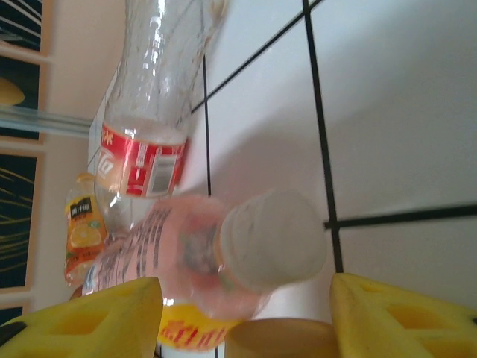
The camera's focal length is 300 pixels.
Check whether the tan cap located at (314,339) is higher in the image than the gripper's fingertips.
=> no
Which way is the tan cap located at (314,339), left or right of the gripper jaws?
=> right
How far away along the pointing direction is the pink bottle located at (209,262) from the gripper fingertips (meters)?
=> 0.016 meters
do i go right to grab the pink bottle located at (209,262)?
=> no
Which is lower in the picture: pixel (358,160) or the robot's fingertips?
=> the robot's fingertips
